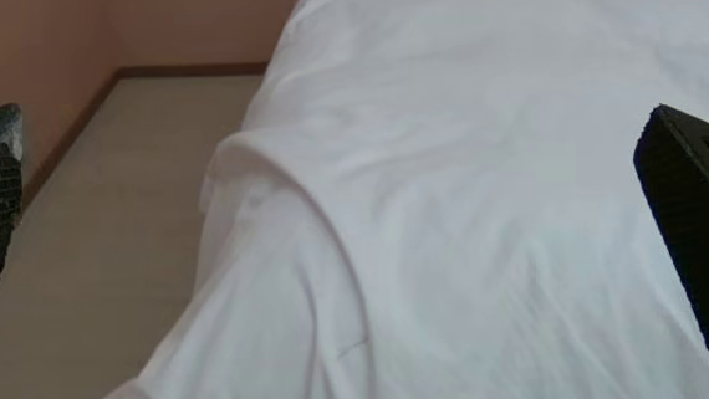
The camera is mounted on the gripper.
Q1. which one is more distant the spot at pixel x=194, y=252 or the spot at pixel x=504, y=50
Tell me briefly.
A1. My answer is the spot at pixel x=194, y=252.

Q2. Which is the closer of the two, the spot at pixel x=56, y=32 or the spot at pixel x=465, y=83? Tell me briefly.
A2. Looks like the spot at pixel x=465, y=83.

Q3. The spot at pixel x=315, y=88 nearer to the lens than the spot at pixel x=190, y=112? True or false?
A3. True

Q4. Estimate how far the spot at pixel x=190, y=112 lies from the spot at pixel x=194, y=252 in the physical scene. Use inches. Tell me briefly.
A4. My estimate is 32.9 inches.

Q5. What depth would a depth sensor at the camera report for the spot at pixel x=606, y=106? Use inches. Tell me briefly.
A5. Roughly 29.6 inches.

